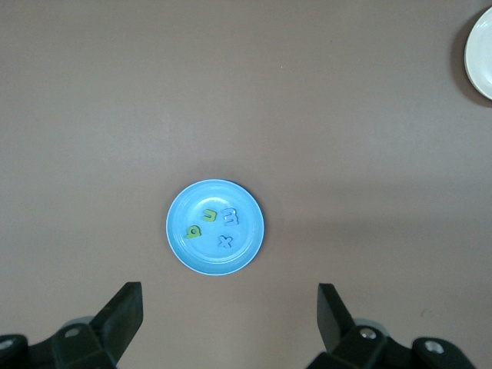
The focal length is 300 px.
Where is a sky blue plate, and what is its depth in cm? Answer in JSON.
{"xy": [207, 258], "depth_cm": 63.0}
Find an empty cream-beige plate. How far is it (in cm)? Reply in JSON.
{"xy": [480, 47], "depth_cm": 57.0}
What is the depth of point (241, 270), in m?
0.64
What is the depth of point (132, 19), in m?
0.60
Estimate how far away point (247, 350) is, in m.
0.66
